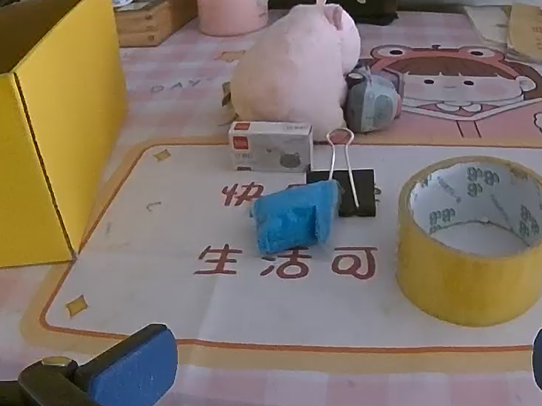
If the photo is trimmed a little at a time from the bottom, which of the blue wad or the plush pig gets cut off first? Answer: the blue wad
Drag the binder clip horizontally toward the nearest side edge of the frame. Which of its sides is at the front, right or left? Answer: right
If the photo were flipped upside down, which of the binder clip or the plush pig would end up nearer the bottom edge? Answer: the plush pig
